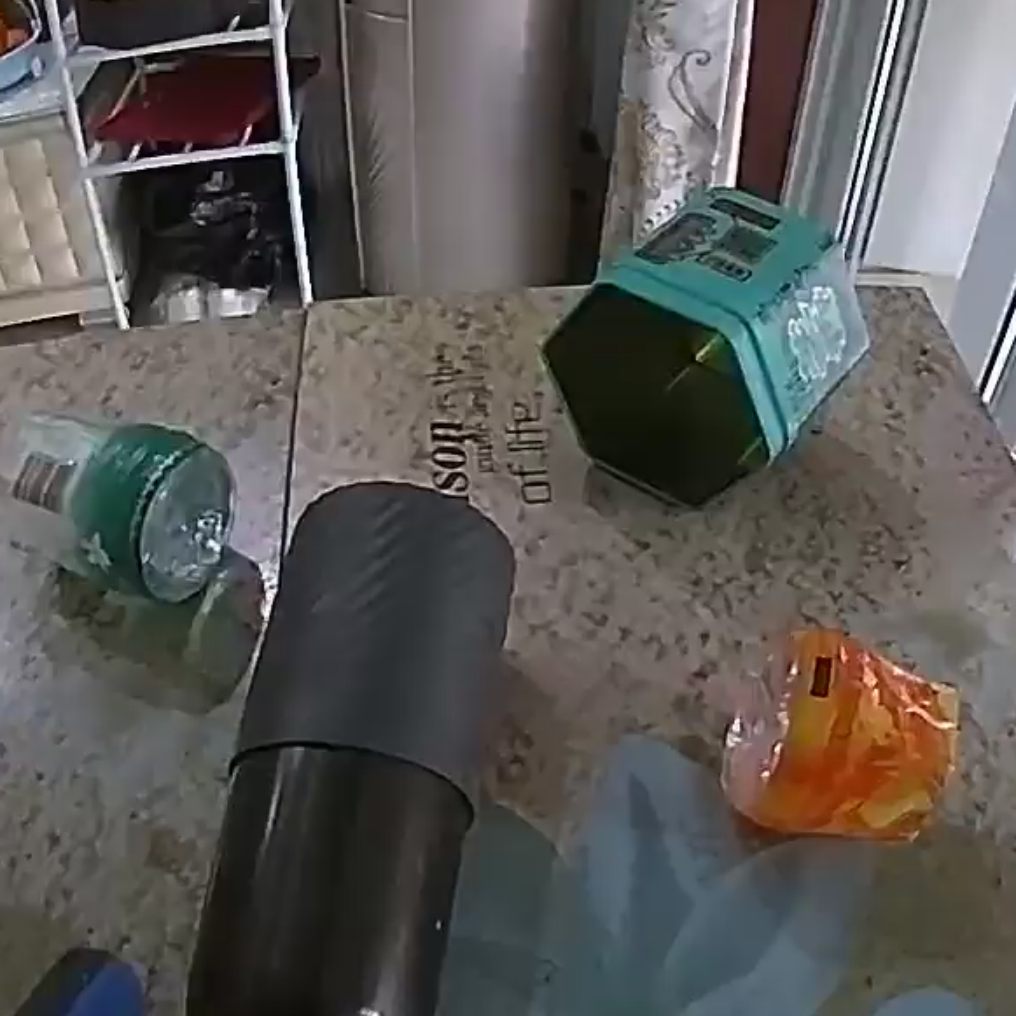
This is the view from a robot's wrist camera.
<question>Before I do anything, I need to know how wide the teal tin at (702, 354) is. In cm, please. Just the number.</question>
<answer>9.5</answer>
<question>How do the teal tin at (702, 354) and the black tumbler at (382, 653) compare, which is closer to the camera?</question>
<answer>black tumbler</answer>
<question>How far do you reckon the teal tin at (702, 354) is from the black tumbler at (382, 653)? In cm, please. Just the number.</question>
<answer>16.0</answer>
